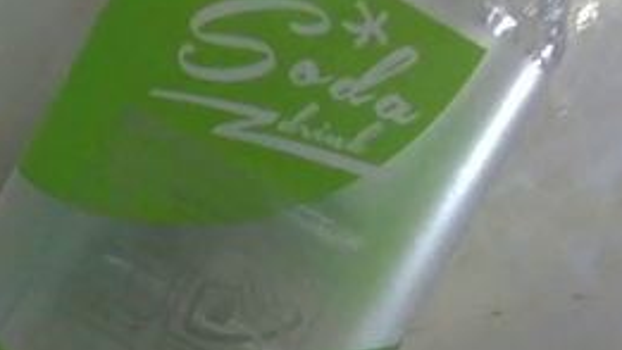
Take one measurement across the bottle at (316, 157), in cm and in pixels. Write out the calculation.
Physical span ≈ 5.1 cm
Opposite edges: (88, 36), (458, 233)
Span in the image = √((458 - 88)² + (233 - 36)²) = 419 px
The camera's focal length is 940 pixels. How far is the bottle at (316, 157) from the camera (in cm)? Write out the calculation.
Distance from the camera = focal length · physical span / span in the image = 940 · 5.1 / 419 = 11.4 cm
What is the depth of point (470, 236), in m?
0.17
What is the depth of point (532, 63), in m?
0.11
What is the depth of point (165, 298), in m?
0.11
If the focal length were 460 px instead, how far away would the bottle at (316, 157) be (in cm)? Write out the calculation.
Distance from the camera = focal length · physical span / span in the image = 460 · 5.1 / 419 = 5.6 cm
